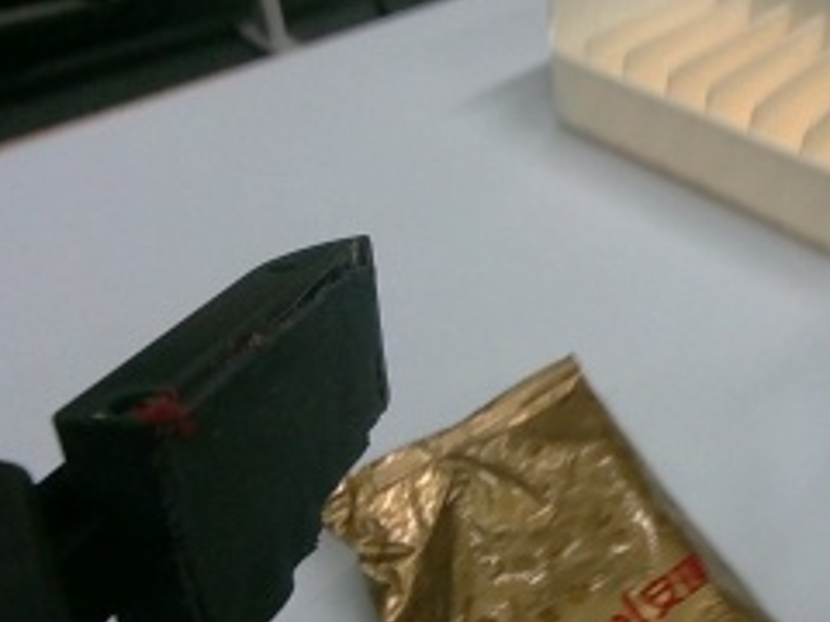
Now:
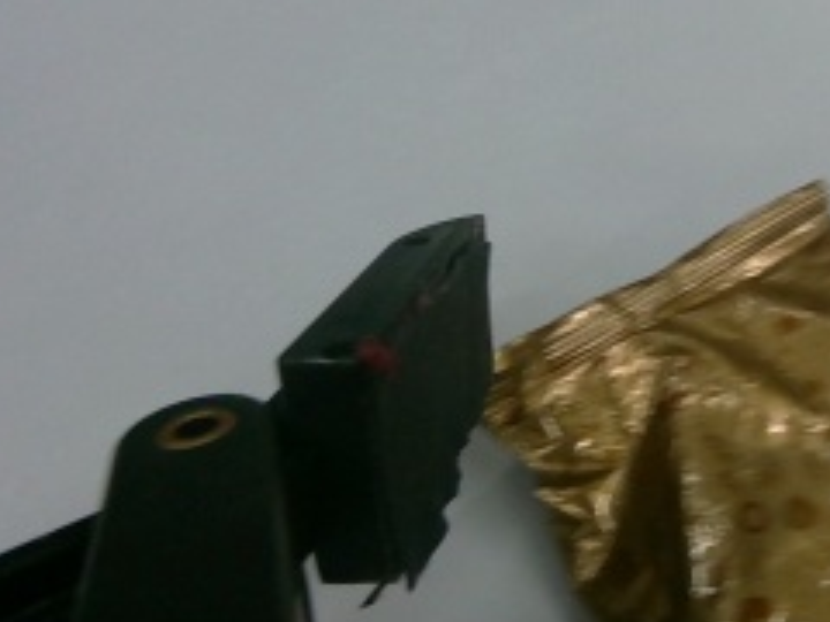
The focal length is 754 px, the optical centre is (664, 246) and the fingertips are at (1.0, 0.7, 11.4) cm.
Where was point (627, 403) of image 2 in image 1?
[425, 506]
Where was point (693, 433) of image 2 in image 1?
[463, 521]
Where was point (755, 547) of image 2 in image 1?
[491, 588]
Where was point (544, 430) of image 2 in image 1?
[368, 527]
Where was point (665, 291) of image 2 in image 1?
[460, 435]
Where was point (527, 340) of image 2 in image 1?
[363, 470]
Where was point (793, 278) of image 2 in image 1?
[547, 420]
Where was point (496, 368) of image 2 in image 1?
[338, 488]
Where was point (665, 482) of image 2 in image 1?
[444, 555]
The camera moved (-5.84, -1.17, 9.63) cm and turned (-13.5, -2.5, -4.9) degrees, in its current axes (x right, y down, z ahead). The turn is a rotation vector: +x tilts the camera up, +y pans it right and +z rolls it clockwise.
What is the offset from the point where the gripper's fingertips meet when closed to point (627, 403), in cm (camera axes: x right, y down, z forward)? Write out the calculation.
Same point in image 1: (425, 506)
Lens distortion: small
Corrected for the turn = (425, 506) rotated by (13.5, 2.5, 4.9) degrees = (458, 299)
Shift in x = 458 - 627 = -169 px
Pixels from centre = 458 - 664 = -206 px
Depth = (focal length · move right - pixels from centre · move ahead) / shift = (754 · (-5.84) - (-206) · 9.63) / (-169) = (-4403.36 - (-1983.78)) / (-169) = -2419.58 / (-169) = 14.3 cm
Right of the camera = (x - centre x) · depth / focal length = (627 - 664) · 14.3 / 754 = -0.7 cm
Down from the camera = (y - centre y) · depth / focal length = (403 - 246) · 14.3 / 754 = 3.0 cm
Offset = (right, down, depth) - fingertips = (-0.7, 3.0, 14.3) - (1.0, 0.7, 11.4) = (-1.7, 2.3, 2.9) cm
Is that point where the fingertips would close? no
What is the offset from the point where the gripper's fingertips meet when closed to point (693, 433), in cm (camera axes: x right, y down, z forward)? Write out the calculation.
Same point in image 1: (463, 521)
Lens distortion: small
Corrected for the turn = (463, 521) rotated by (13.5, 2.5, 4.9) degrees = (493, 315)
Shift in x = 493 - 693 = -200 px
Pixels from centre = 493 - 664 = -171 px
Depth = (focal length · move right - pixels from centre · move ahead) / shift = (754 · (-5.84) - (-171) · 9.63) / (-200) = (-4403.36 - (-1646.73)) / (-200) = -2756.63 / (-200) = 13.8 cm
Right of the camera = (x - centre x) · depth / focal length = (693 - 664) · 13.8 / 754 = 0.5 cm
Down from the camera = (y - centre y) · depth / focal length = (433 - 246) · 13.8 / 754 = 3.4 cm
Offset = (right, down, depth) - fingertips = (0.5, 3.4, 13.8) - (1.0, 0.7, 11.4) = (-0.5, 2.7, 2.4) cm
Is that point where the fingertips would close? no
